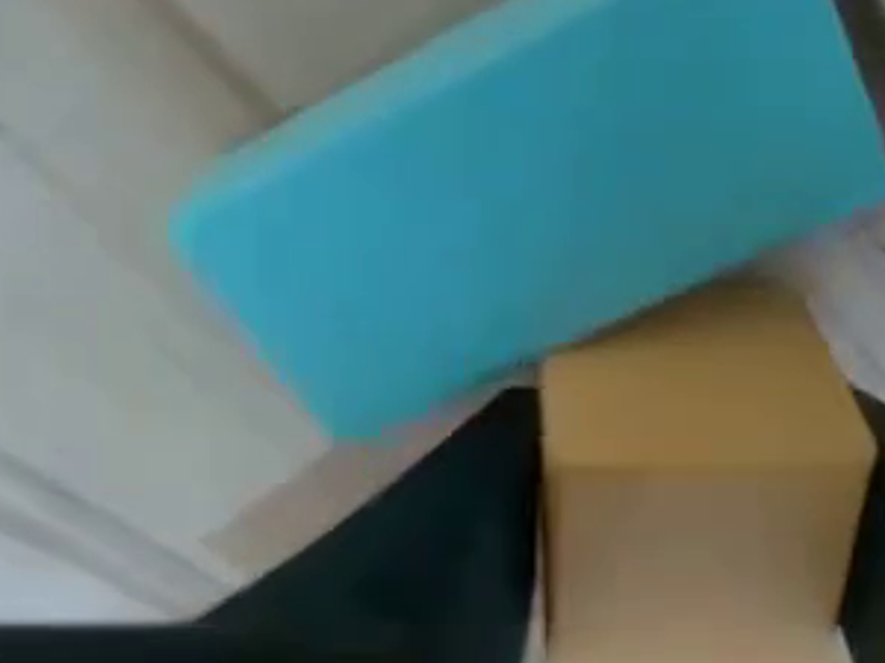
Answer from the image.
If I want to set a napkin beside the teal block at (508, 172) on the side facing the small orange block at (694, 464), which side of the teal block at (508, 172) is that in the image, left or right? Right
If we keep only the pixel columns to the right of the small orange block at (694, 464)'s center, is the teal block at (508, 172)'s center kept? No
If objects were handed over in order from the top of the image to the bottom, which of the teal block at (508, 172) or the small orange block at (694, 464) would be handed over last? The small orange block
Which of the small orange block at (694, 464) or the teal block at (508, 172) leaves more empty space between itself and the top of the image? The small orange block
